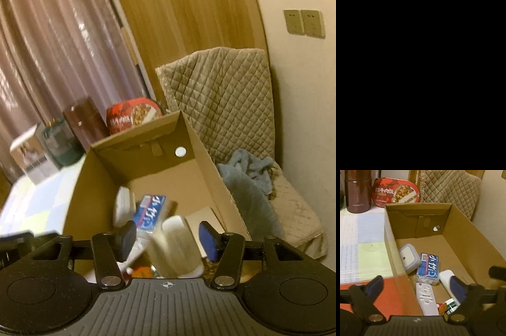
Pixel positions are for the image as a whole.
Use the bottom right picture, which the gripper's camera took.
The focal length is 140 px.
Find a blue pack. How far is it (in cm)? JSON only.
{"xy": [428, 269], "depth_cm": 33.9}
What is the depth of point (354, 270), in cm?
33.4
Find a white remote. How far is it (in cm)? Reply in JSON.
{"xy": [426, 298], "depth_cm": 28.1}
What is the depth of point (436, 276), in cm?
32.8
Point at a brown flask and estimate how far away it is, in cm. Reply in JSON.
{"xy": [358, 187], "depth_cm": 45.9}
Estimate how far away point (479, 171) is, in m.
0.738
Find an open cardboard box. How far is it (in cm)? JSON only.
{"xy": [467, 238], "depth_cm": 37.8}
